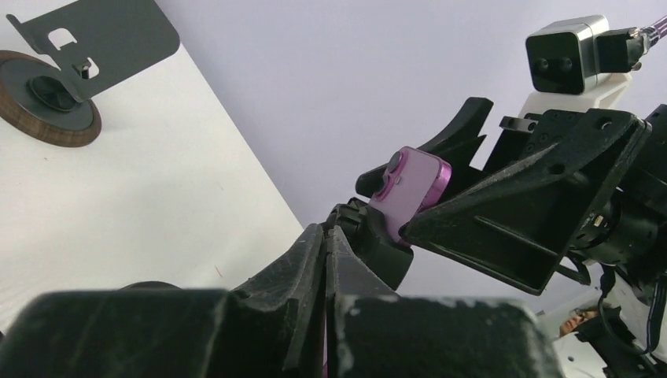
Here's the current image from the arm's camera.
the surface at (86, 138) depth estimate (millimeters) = 312
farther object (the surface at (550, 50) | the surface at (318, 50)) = surface at (318, 50)
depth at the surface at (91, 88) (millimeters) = 270
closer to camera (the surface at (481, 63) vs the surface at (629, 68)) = surface at (629, 68)
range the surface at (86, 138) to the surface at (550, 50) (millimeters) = 383
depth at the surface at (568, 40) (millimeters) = 200
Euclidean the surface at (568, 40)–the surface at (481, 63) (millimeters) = 466
